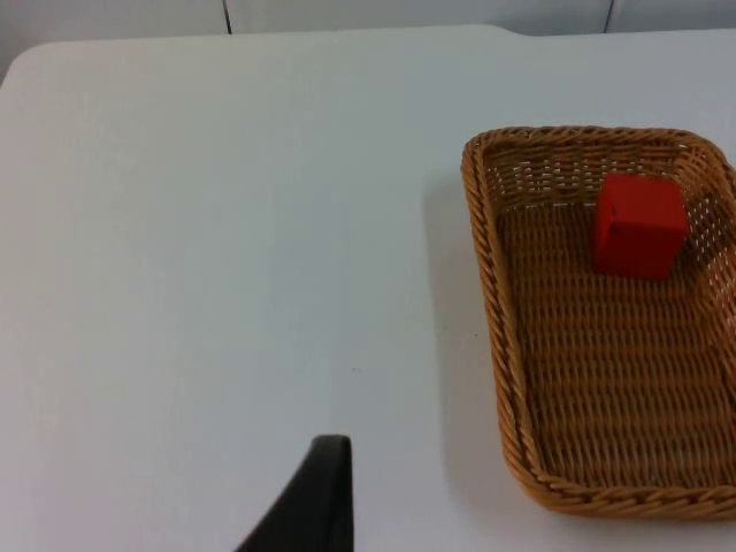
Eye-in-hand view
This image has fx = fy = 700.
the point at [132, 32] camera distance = 728 millimeters
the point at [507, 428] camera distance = 367 millimeters
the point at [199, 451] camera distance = 428 millimeters
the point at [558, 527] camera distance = 398 millimeters
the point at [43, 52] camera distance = 715 millimeters
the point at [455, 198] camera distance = 573 millimeters
